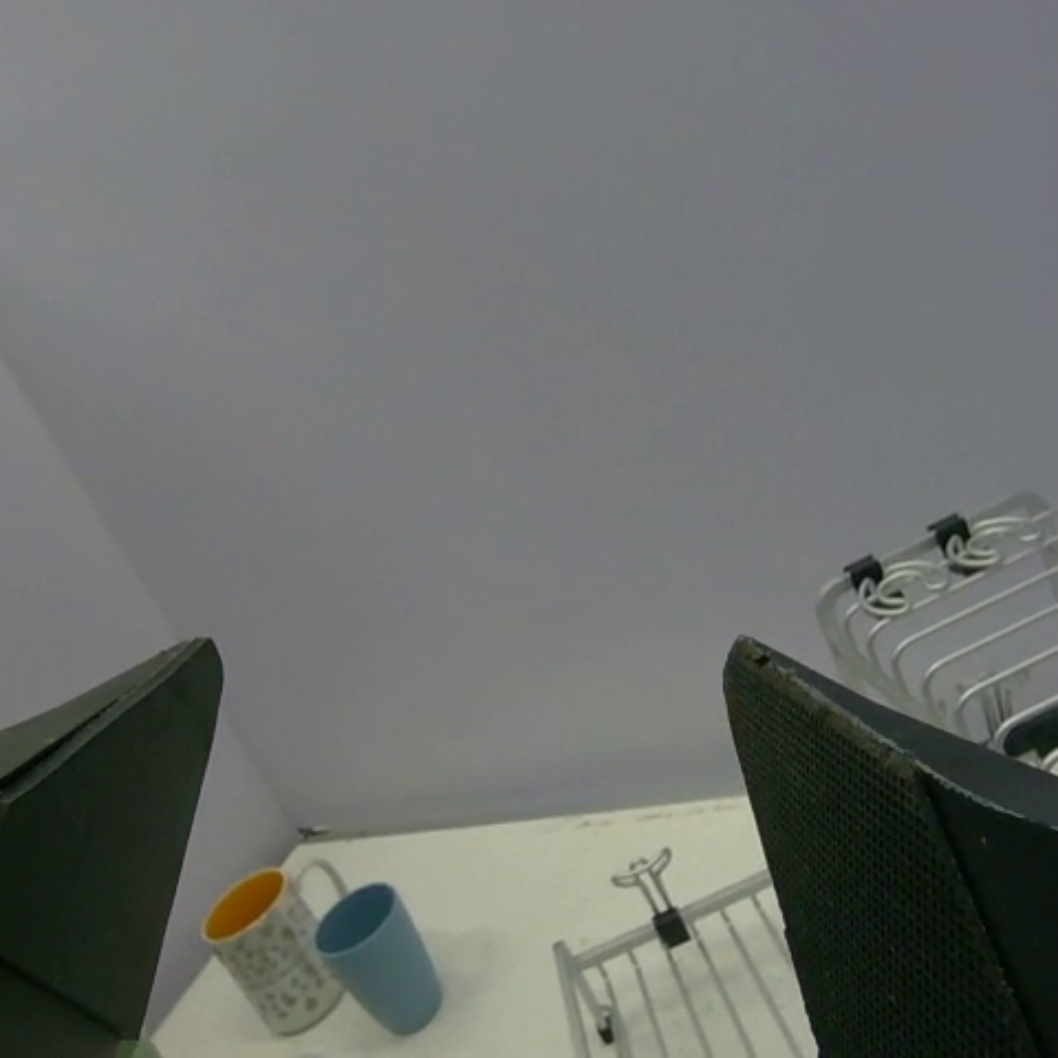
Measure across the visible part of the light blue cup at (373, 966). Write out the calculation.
Physical span ≈ 6.9 cm
Endpoints: (344, 982), (422, 941)
Span in pixels = √((422 - 344)² + (982 - 941)²) = 88 px
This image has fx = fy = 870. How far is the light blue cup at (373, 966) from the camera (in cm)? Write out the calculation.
Distance from the camera = focal length × physical span / span in pixels = 870 × 6.9 / 88 = 68.2 cm
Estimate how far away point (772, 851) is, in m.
0.125
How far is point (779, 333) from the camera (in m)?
0.638
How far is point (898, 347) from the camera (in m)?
0.610
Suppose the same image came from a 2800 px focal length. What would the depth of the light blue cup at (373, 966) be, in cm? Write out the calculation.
Distance from the camera = focal length × physical span / span in pixels = 2800 × 6.9 / 88 = 219.5 cm
